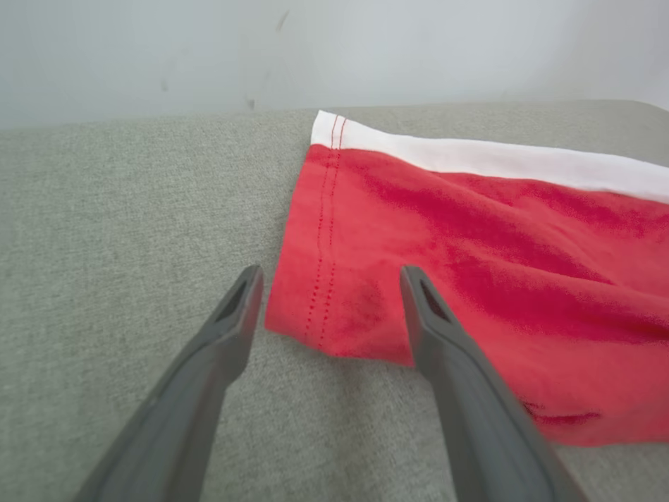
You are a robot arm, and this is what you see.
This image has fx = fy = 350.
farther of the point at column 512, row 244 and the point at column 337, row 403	the point at column 512, row 244
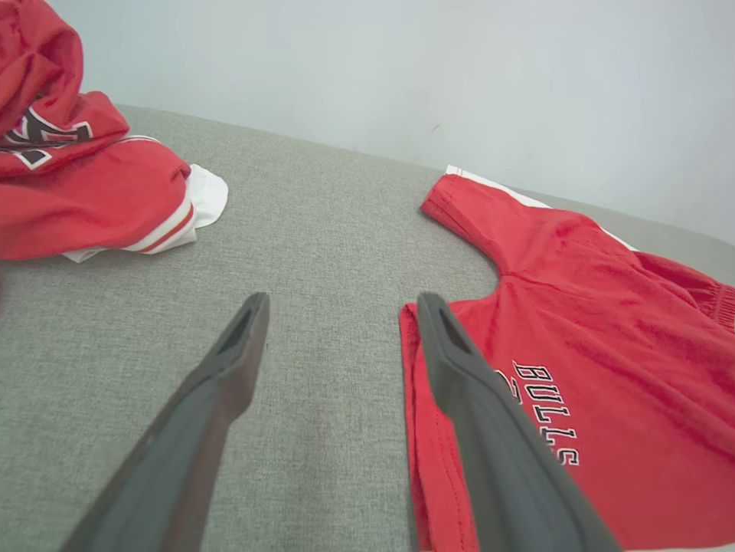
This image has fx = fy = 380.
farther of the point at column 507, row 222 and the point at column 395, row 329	the point at column 507, row 222
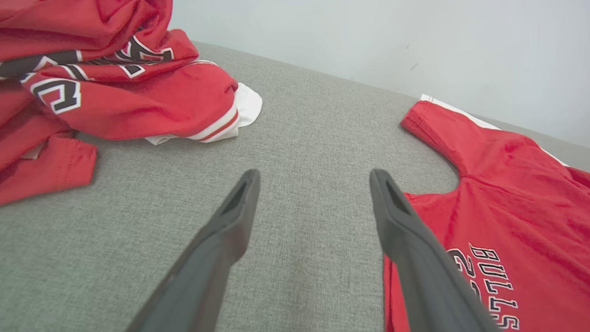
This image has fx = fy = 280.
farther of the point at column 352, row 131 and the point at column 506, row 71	the point at column 506, row 71
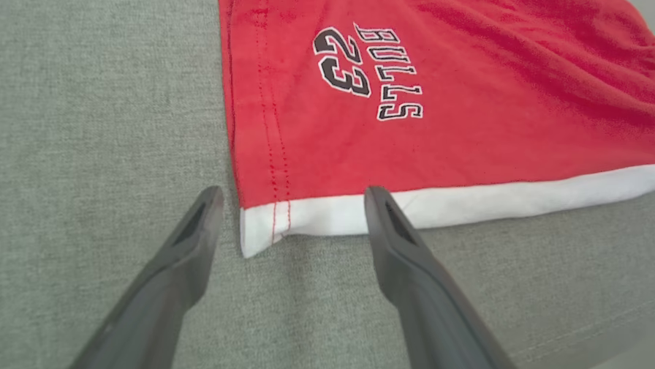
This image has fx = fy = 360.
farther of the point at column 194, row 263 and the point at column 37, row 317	the point at column 37, row 317
